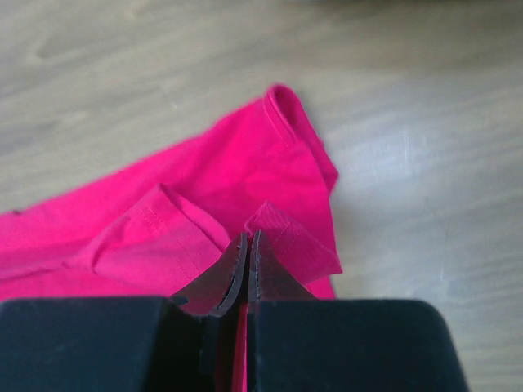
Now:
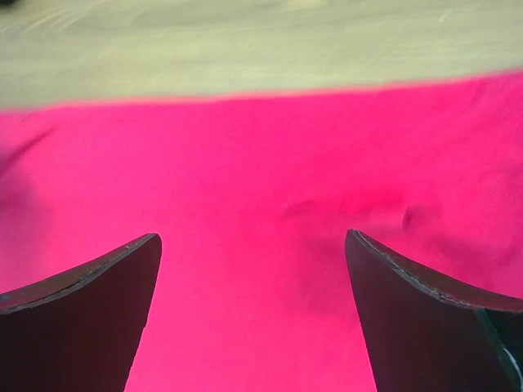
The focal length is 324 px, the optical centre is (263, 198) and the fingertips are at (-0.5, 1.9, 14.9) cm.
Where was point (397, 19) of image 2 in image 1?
[144, 116]
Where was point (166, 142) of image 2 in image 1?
out of view
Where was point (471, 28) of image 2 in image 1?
[196, 111]
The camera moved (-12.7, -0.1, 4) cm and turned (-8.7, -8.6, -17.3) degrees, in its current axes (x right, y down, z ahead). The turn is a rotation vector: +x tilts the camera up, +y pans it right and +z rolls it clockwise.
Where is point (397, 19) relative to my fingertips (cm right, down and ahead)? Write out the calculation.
Same point in image 1: (144, 116)
Lens distortion: small
Without the rotation = (144, 116) rotated by (8.7, 8.6, 17.3) degrees = (228, 40)
Disparity in x = 228 - 397 = -169 px
Pixels from centre = 228 - 263 = -35 px
Depth = (focal length * move right - pixels from centre * move ahead) / disparity = (324 * (-12.7) - (-35) * 4) / (-169) = (-4114.8 - (-140)) / (-169) = -3974.8 / (-169) = 23.5 cm
Right of the camera ~ 9.9 cm
Down from the camera ~ -13.2 cm
From the fingertips = (right, down, depth) - fingertips = (9.9, -13.2, 23.5) - (-0.5, 1.9, 14.9) = (10.4, -15.1, 8.6) cm
Would the fingertips close on that exact spot? no
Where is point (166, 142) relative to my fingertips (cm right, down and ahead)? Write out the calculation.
Same point in image 1: out of view, so can't triangulate
Depth by eye ~ 30.5 cm
Right of the camera = (x - centre x) * depth / focal length = (166 - 263) * 30.5 / 324 = -9.1 cm
Down from the camera = (y - centre y) * depth / focal length = (142 - 198) * 30.5 / 324 = -5.3 cm
From the fingertips = (right, down, depth) - fingertips = (-9.1, -5.3, 30.5) - (-0.5, 1.9, 14.9) = (-8.6, -7.2, 15.6) cm
Would the fingertips close on that exact spot? no
